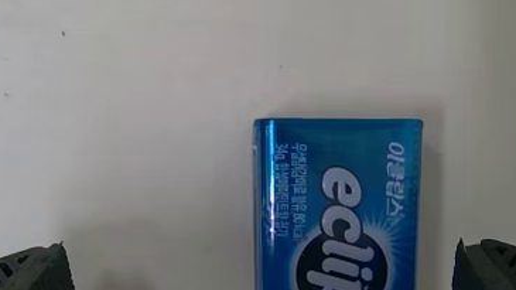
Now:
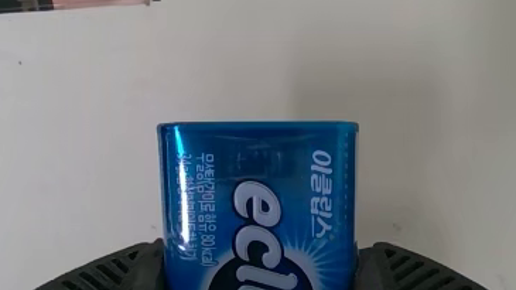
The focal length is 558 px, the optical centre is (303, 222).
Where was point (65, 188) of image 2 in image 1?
[104, 191]
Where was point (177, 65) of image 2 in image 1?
[253, 51]
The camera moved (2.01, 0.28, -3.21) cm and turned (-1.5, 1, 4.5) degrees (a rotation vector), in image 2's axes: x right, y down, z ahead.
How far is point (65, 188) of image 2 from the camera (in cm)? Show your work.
Same point in image 1: (104, 191)
Lens distortion: small
Without the rotation = (104, 191) rotated by (1.5, -1, -4.5) degrees = (90, 192)
Disparity in x = 90 − 65 = 25 px
Pixels from centre = 90 − 303 = -213 px
Depth = (focal length × move right − pixels from centre × move ahead) ÷ disparity = (558 × 2.01 − (-213) × (-3.21)) ÷ 25 = (1121.58 − 683.73) ÷ 25 = 437.85 ÷ 25 = 17.5 cm
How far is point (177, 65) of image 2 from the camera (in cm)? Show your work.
Same point in image 1: (253, 51)
Lens distortion: small
Without the rotation = (253, 51) rotated by (1.5, -1, -4.5) degrees = (229, 39)
Disparity in x = 229 − 177 = 52 px
Pixels from centre = 229 − 303 = -74 px
Depth = (focal length × move right − pixels from centre × move ahead) ÷ disparity = (558 × 2.01 − (-74) × (-3.21)) ÷ 52 = (1121.58 − 237.54) ÷ 52 = 884.04 ÷ 52 = 17.0 cm
